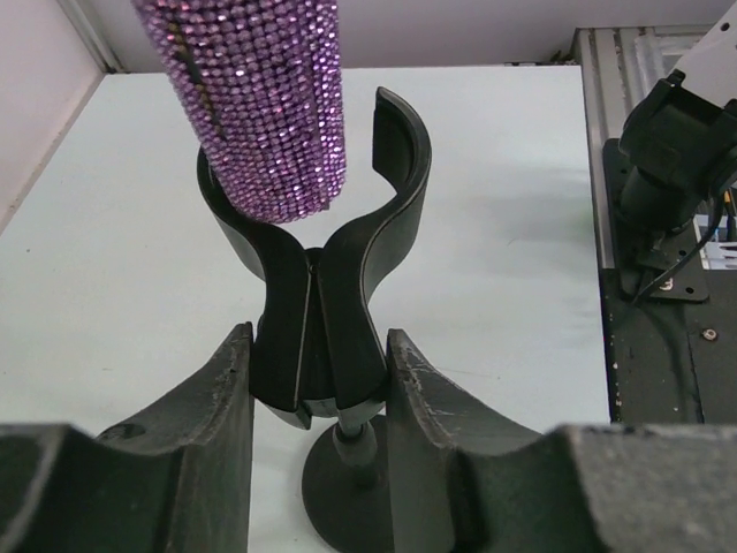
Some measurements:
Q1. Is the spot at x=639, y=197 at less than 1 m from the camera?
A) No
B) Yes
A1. B)

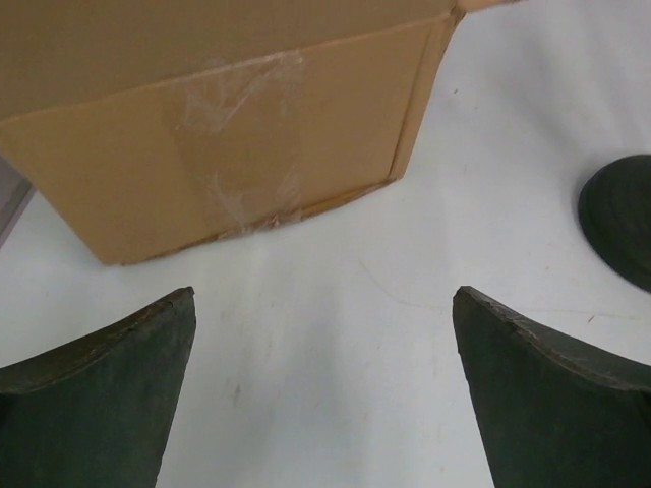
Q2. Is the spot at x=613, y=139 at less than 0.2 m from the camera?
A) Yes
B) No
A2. B)

